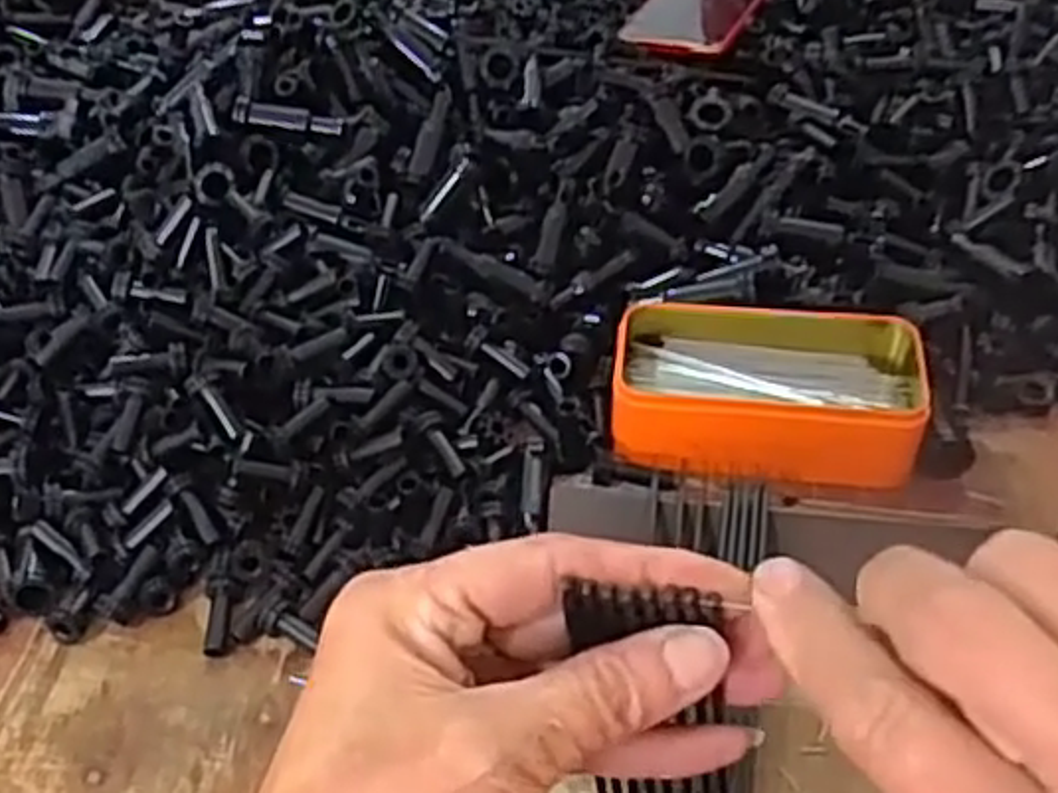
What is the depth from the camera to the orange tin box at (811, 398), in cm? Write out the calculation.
Edges: (611, 386), (933, 406)
Physical size across the view: about 16.1 cm
Apparent size = sqrt((933 - 611)^2 + (406 - 386)^2) = 323 px
Focal length: about 1160 px
Depth = focal length * physical size / apparent size = 1160 * 16.1 / 323 = 57.8 cm
